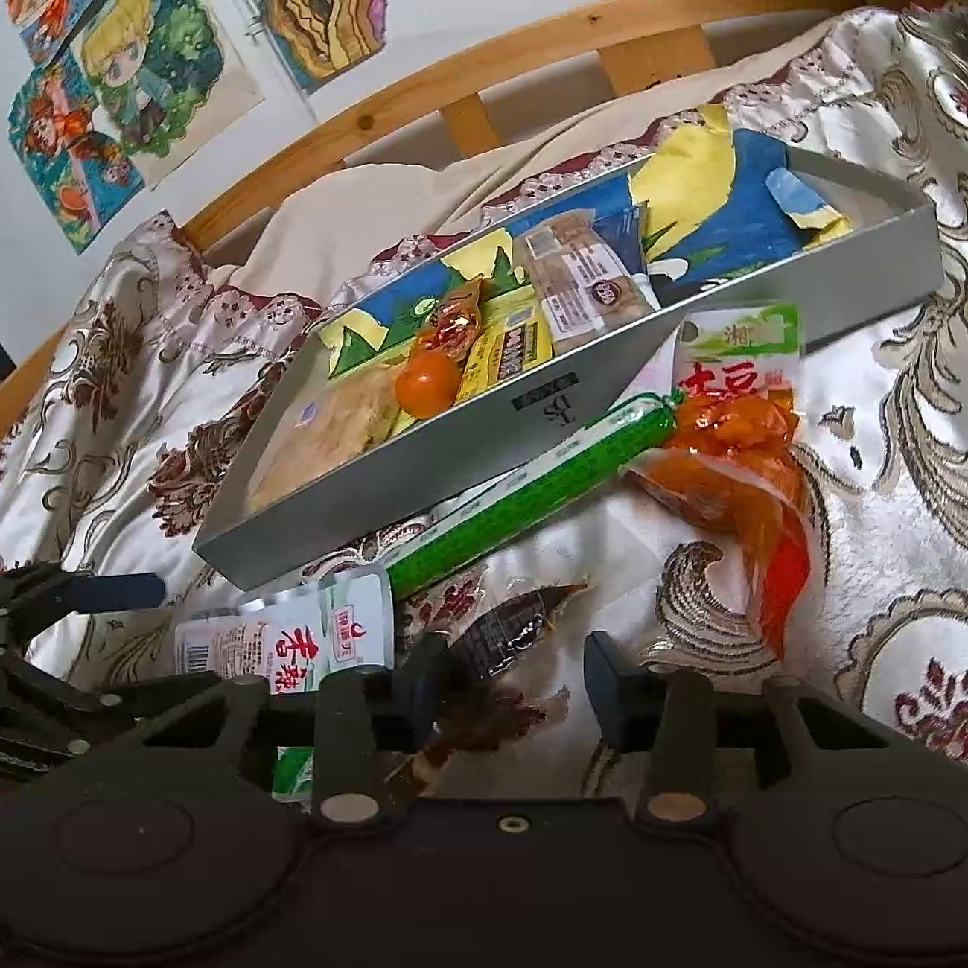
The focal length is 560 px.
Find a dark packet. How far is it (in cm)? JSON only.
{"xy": [515, 634], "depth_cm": 16.4}
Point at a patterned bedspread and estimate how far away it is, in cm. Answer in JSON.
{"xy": [954, 462], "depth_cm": 12.9}
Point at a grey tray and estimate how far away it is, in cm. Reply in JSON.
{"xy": [582, 403], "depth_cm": 18.6}
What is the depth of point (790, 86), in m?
0.308
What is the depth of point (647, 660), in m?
0.148
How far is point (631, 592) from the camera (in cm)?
16.7
